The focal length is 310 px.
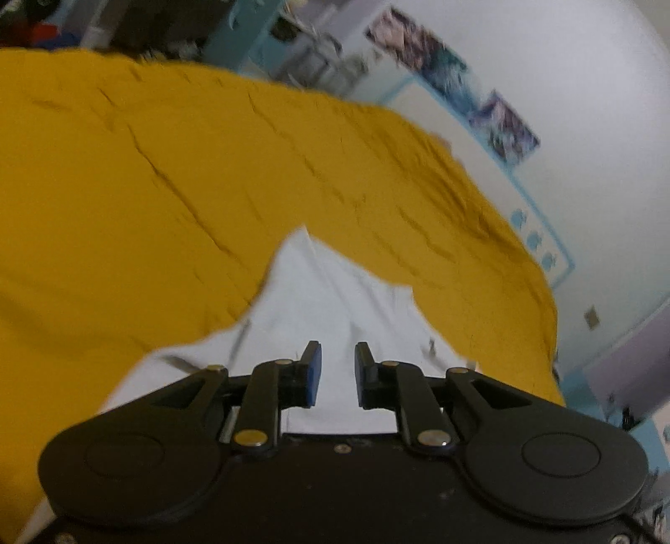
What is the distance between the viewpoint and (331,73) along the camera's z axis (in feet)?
4.741

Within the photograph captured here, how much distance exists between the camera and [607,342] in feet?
5.312

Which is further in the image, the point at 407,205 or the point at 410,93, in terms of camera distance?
the point at 410,93

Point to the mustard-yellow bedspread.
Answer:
[168, 188]

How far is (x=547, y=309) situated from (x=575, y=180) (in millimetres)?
794

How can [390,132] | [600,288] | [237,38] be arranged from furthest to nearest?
1. [600,288]
2. [390,132]
3. [237,38]

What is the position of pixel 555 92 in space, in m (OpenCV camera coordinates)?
(1.220, -1.048, 1.262)

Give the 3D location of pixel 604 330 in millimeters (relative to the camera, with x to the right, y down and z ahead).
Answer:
(1838, 410, 1606)

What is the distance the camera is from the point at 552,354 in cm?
122.1

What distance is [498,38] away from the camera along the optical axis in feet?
4.136

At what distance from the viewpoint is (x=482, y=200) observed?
4.350 ft

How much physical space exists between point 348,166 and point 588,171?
1.636 metres

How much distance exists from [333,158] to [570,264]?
1721mm

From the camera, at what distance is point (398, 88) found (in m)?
1.548

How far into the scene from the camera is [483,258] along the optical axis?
48.26 inches

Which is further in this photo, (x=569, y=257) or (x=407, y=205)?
(x=569, y=257)

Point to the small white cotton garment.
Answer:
[318,301]

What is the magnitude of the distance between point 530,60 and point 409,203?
1412 millimetres

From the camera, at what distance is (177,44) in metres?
1.367
